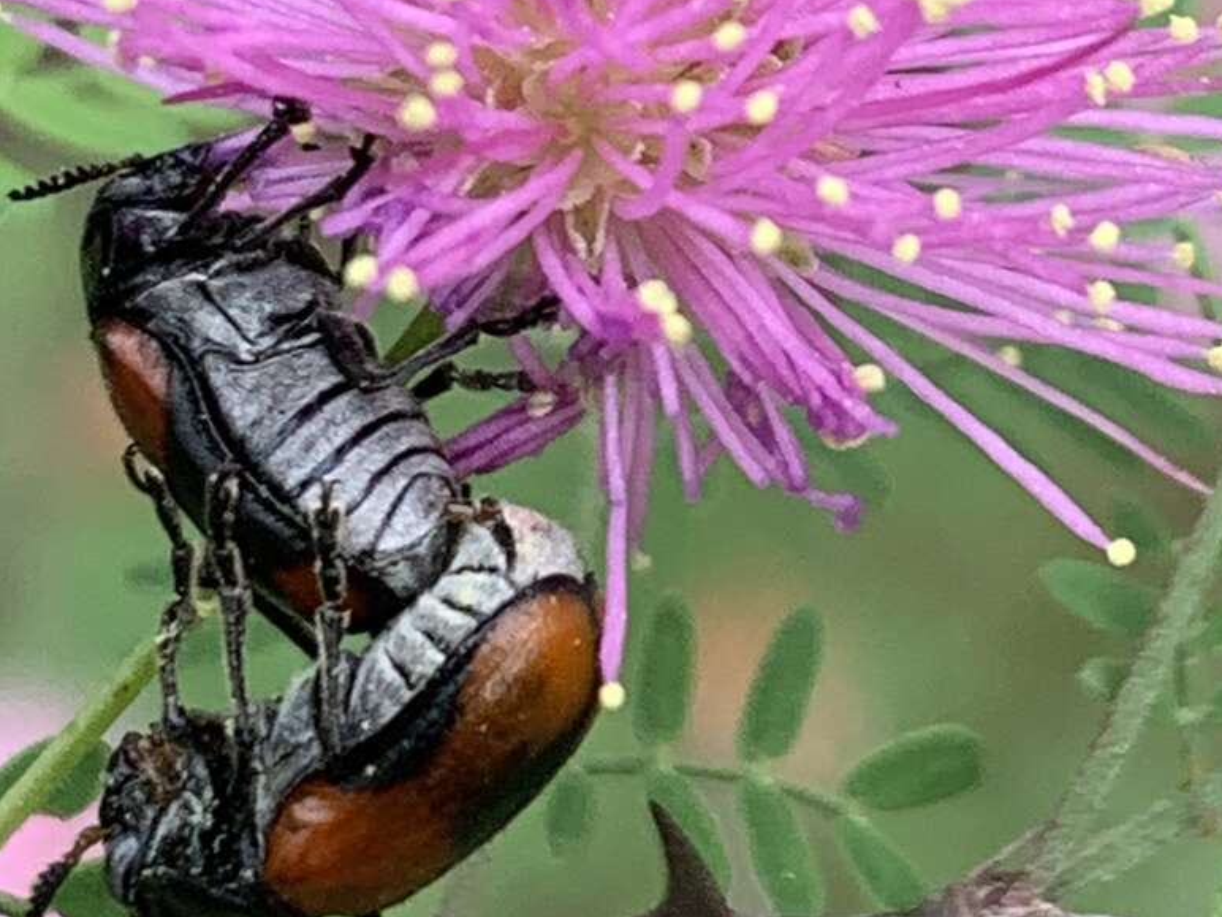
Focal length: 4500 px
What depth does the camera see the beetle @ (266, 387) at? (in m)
0.068
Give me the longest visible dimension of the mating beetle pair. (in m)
0.012
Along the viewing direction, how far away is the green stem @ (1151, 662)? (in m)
0.071
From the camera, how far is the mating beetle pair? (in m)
0.067
